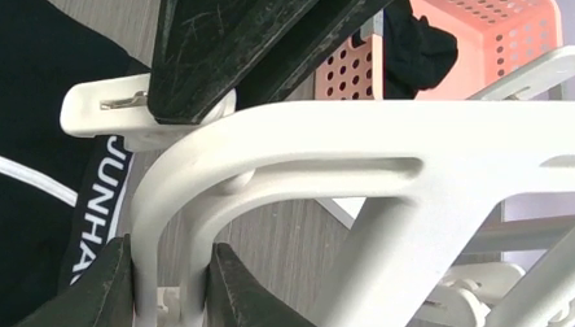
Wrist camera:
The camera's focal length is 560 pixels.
Q1. Give me the range from the camera to the spot at (404,206). I need it in centimeters.
A1. 12.5

Q2. Which is closer: the spot at (128,46), the spot at (285,84)?
A2. spot at (285,84)

Q3. Using depth, how far is the spot at (285,84) from the spot at (358,51)? I need it in centimeters.
A3. 35.9

Q4. Find the depth of the spot at (517,187). I need it in centimeters.
A4. 12.7

Q5. Looking at this photo, what's the depth of the spot at (543,129)? I need it in centimeters.
A5. 11.9

Q6. Is the spot at (358,51) nearer the camera than the spot at (18,168) is?
A6. no

